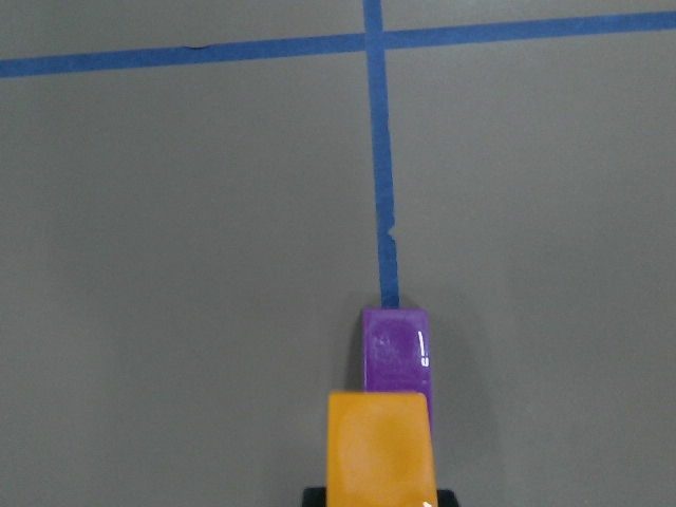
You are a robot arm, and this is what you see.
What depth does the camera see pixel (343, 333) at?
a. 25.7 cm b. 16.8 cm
a.
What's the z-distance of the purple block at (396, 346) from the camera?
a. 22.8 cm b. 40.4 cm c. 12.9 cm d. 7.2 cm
a.
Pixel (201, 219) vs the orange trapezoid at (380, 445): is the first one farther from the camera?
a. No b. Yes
b.
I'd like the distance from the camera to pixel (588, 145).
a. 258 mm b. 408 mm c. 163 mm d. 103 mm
a.
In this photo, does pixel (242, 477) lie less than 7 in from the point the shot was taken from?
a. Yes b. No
b.
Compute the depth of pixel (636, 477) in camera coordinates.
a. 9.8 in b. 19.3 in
a.
